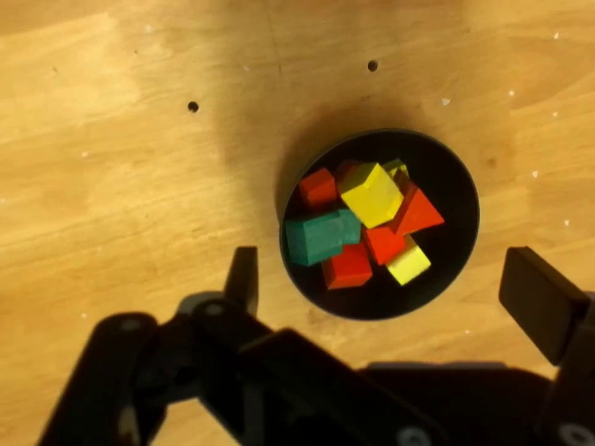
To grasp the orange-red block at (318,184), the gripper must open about 3.3 centimetres.
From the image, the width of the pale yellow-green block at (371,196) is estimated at 5.3 centimetres.
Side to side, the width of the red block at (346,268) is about 4.2 centimetres.
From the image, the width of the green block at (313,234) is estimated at 4.8 centimetres.
